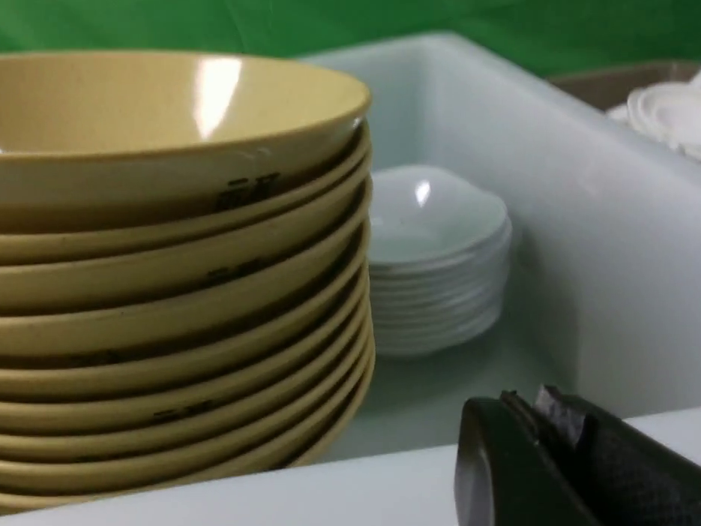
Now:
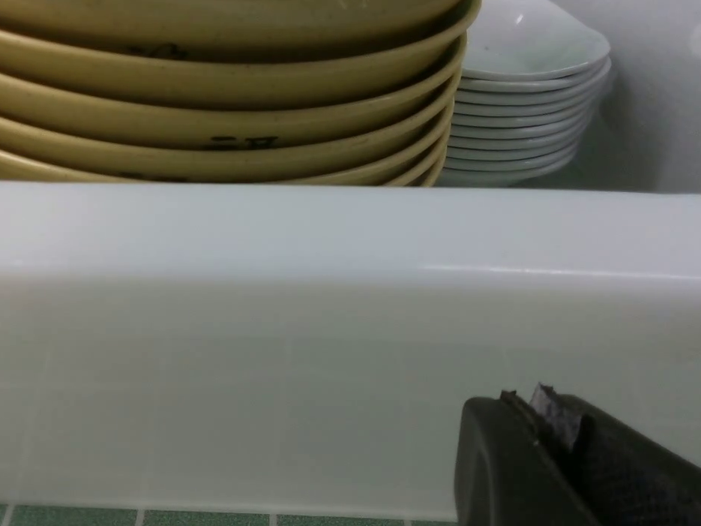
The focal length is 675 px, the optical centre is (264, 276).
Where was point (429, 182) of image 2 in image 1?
[364, 392]
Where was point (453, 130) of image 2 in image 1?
[385, 311]
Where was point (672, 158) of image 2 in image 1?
[586, 304]
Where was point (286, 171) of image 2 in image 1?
[225, 432]
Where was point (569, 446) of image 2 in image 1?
on the gripper
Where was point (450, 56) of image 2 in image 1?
[354, 287]
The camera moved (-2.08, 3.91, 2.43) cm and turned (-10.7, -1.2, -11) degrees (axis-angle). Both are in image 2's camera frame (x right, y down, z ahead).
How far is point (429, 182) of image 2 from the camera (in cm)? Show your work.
In image 1: (364, 392)
Lens distortion: small
With the camera's turn undone = (364, 392) rotated by (10.7, 1.2, 11) degrees = (365, 284)
Shift in y = 284 - 182 = 102 px
Pixels from centre = 284 - 276 = 8 px
Depth = (focal length · move down - pixels from centre · move ahead) / shift = (675 · 3.91 - 8 · 2.43) / 102 = (2639.25 - 19.44) / 102 = 2619.81 / 102 = 25.7 cm
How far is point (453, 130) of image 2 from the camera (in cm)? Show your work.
In image 1: (385, 311)
Lens distortion: small
With the camera's turn undone = (385, 311) rotated by (10.7, 1.2, 11) degrees = (403, 209)
Shift in y = 209 - 130 = 79 px
Pixels from centre = 209 - 276 = -67 px
Depth = (focal length · move down - pixels from centre · move ahead) / shift = (675 · 3.91 - (-67) · 2.43) / 79 = (2639.25 - (-162.81)) / 79 = 2802.06 / 79 = 35.5 cm
